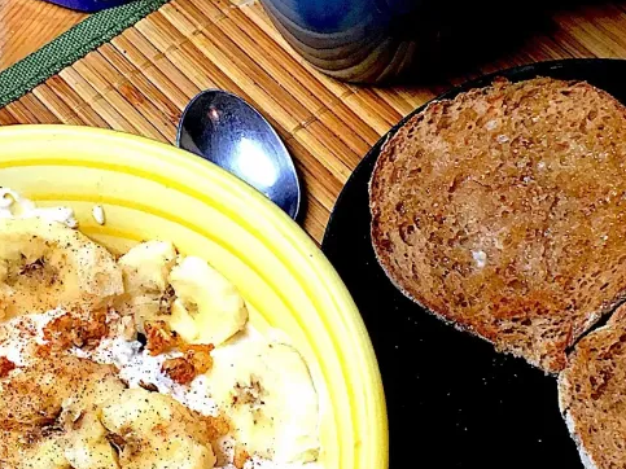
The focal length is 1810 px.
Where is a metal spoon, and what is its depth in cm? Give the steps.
Position in the image: (241, 145)
Opposite edges: (189, 101), (301, 197)
Apparent span = √((301 - 189)² + (197 - 101)²) = 148 px
Real span ≈ 4.3 cm
Distance from the camera = focal length × real span / apparent span = 1810 × 4.3 / 148 = 52.6 cm
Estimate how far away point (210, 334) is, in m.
0.471
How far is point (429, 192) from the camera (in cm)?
50.8
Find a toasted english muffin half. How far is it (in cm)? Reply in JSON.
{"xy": [520, 213], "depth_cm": 50.5}
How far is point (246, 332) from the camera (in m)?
0.472
